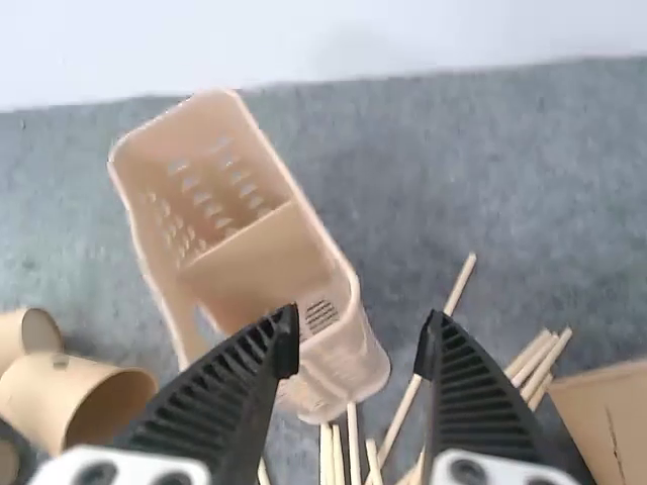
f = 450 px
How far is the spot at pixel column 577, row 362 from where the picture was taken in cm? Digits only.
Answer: 29.3
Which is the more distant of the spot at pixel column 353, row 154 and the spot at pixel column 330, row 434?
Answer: spot at pixel column 353, row 154
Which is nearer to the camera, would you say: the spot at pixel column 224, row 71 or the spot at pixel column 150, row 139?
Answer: spot at pixel column 150, row 139
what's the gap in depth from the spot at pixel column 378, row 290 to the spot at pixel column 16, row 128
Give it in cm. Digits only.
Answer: 17.1
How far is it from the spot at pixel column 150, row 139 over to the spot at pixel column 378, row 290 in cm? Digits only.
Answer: 18.6
